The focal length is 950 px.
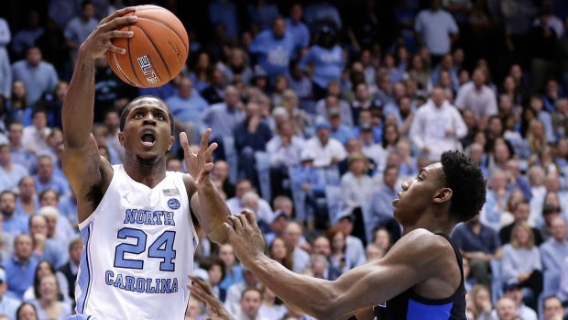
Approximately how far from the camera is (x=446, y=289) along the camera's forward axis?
4.20 meters

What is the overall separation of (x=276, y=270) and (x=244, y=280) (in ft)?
19.6

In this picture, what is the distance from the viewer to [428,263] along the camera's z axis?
13.6 feet

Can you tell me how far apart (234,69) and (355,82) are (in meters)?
2.00

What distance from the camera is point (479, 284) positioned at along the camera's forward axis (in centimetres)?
1055

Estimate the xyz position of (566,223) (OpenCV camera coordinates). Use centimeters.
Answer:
(363, 81, 1218)

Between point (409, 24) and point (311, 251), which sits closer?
point (311, 251)

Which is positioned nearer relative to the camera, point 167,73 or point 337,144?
point 167,73

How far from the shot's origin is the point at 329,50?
15.5 m

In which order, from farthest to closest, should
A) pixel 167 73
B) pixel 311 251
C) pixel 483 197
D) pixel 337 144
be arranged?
pixel 337 144 > pixel 311 251 > pixel 167 73 > pixel 483 197

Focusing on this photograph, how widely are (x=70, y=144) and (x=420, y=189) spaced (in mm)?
1789

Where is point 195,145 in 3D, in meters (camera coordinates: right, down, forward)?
(-1.14, -0.19, 12.22)

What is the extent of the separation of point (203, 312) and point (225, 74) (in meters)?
5.73

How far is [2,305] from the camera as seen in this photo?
350 inches

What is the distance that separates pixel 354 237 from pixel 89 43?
23.6 ft

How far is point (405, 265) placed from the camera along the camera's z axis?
4098 mm

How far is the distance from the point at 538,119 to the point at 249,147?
18.0 ft

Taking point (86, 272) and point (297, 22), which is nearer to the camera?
point (86, 272)

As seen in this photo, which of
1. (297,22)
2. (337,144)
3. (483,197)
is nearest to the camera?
(483,197)

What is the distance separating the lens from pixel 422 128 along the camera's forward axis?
1409cm

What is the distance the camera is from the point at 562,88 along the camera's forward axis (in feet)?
56.6

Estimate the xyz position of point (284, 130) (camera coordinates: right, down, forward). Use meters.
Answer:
(0.01, -0.39, 12.67)

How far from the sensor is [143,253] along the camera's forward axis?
4973 mm
